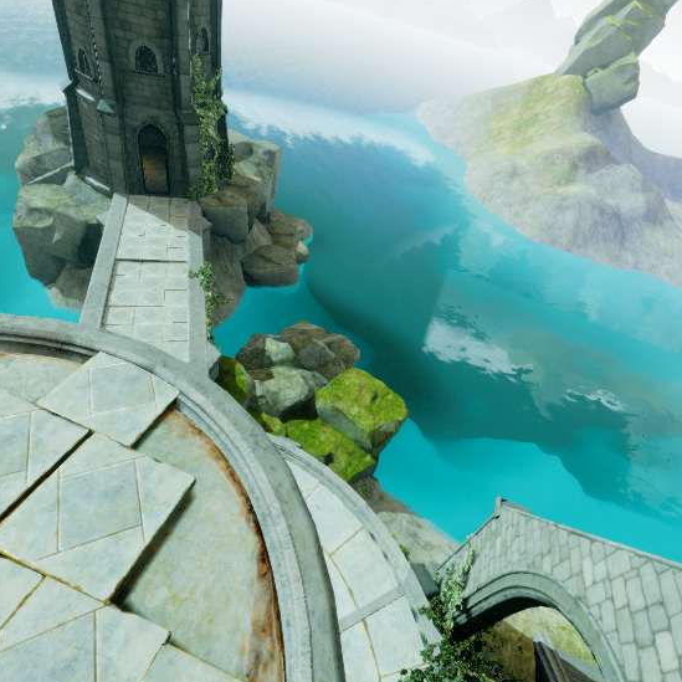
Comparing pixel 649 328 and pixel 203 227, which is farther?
pixel 649 328

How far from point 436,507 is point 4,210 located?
37730 millimetres

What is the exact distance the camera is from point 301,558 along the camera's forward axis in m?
2.91

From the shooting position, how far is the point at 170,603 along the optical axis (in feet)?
8.67

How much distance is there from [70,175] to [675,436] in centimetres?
4342

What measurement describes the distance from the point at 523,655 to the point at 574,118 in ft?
204

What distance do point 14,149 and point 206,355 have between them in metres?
60.0

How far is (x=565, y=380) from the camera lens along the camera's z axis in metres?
33.7

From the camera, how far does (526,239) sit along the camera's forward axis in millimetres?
41012

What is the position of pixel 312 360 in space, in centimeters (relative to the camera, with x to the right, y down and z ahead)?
(-139, 98, 1994)

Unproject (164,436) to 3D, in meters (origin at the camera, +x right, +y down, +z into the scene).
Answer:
(-1.49, 0.81, 3.45)

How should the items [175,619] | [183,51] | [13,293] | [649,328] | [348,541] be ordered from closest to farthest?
[175,619], [348,541], [183,51], [13,293], [649,328]

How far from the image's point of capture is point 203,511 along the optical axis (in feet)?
10.1

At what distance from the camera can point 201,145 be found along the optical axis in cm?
2131

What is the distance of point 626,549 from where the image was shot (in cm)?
571

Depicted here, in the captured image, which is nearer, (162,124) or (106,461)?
(106,461)

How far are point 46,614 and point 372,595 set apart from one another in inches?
366

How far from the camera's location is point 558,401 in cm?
3309

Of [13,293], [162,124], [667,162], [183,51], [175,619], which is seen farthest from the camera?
[667,162]

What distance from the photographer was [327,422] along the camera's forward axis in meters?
16.7

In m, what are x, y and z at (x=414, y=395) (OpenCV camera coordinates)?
(5.79, 4.27, 31.07)

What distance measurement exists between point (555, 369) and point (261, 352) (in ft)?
90.2

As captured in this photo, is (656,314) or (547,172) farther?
(547,172)
